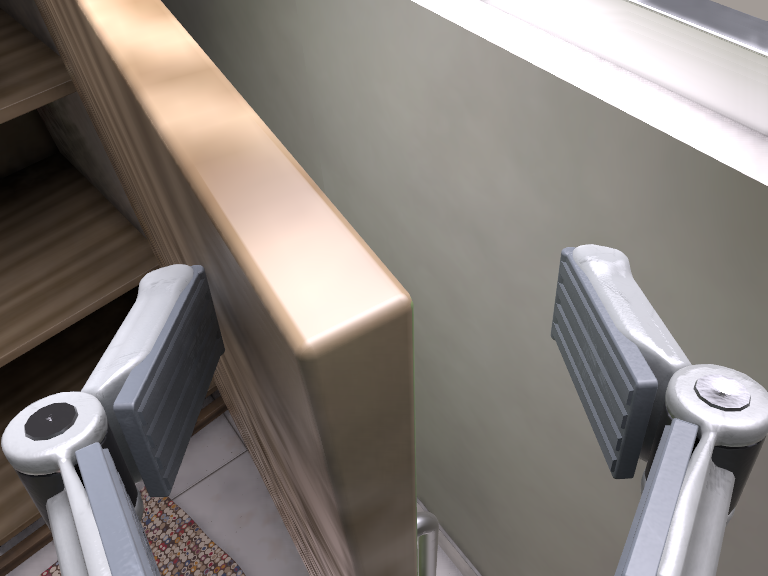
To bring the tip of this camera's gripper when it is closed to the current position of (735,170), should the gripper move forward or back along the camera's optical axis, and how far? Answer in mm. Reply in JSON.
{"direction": "forward", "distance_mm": 173}

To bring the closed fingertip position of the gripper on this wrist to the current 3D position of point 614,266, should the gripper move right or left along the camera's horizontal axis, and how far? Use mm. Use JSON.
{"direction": "right", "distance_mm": 47}

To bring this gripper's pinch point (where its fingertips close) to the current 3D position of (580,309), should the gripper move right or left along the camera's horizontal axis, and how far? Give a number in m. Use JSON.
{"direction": "right", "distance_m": 0.039}

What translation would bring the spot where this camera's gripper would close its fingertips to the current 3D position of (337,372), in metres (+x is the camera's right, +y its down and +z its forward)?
(-0.006, 0.004, -0.062)

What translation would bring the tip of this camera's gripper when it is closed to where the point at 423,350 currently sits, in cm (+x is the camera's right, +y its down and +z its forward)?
(4.9, 7.2, 62.9)

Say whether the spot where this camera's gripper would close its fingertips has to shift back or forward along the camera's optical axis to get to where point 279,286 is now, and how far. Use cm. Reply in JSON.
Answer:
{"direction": "back", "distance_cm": 6.1}

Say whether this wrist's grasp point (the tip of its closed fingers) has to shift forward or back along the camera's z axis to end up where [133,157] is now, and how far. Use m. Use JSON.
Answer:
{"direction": "forward", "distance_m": 0.072}

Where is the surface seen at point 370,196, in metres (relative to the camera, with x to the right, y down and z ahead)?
(-0.015, -0.100, 0.671)

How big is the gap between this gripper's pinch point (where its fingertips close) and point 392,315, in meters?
0.064

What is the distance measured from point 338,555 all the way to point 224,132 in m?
0.109

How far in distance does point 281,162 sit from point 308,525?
182 millimetres

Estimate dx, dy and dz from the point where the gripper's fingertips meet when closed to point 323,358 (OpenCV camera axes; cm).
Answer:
(-0.7, 0.2, -6.6)

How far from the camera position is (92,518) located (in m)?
0.082

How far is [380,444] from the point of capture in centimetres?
9.3

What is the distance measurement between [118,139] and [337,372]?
22.3cm

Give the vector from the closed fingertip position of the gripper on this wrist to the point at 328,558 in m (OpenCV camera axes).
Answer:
(-0.019, 0.085, 0.071)

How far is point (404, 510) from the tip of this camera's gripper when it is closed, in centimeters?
4.1

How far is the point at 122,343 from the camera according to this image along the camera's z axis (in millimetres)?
113

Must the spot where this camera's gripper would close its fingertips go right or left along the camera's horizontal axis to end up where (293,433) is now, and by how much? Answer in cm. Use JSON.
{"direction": "left", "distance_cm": 1.7}

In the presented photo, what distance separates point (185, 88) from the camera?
10.7 centimetres
